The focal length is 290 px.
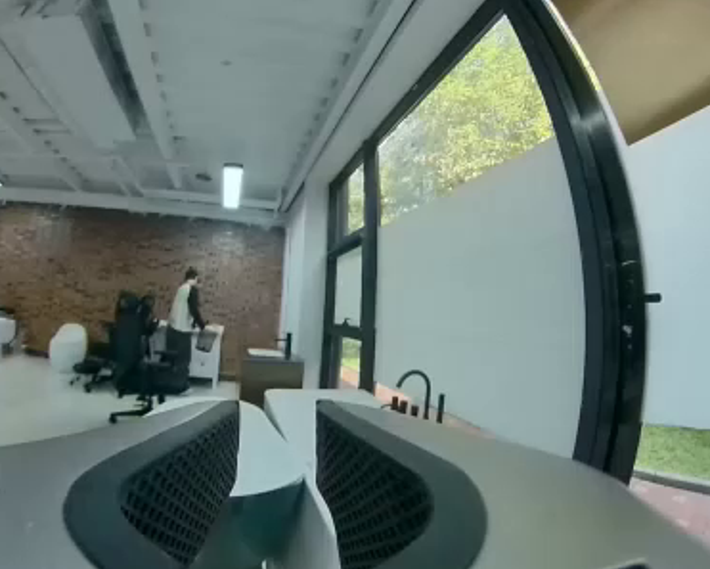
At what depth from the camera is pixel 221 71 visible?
6.597 feet

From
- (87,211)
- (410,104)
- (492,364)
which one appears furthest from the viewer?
(87,211)

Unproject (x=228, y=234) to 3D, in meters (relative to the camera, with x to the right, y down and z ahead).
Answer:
(-2.206, -0.871, 4.688)

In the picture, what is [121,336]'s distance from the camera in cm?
210.5

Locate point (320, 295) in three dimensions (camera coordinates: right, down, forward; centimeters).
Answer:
(-42.6, 14.8, 362.8)

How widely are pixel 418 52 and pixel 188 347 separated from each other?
13.731 ft

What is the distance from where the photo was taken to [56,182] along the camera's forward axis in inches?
125.91

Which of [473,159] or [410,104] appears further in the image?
[410,104]

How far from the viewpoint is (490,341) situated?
1.47 meters

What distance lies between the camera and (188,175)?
375.4 centimetres

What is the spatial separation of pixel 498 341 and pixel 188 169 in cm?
426.6

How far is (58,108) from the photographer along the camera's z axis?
1.54 m

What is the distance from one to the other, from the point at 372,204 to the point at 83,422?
11.647 feet

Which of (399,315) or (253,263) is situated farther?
(253,263)

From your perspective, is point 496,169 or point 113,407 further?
point 113,407

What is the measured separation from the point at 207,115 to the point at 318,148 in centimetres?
133.2

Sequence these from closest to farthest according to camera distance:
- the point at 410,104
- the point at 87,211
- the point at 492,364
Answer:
1. the point at 492,364
2. the point at 410,104
3. the point at 87,211

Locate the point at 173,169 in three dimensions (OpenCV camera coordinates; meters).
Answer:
(-2.512, -1.626, 3.318)

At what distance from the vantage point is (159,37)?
1484 mm

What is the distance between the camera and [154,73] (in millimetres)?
1802

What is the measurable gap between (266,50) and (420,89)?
1303mm

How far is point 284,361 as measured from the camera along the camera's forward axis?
2.34m

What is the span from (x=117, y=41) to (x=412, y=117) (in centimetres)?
261.0
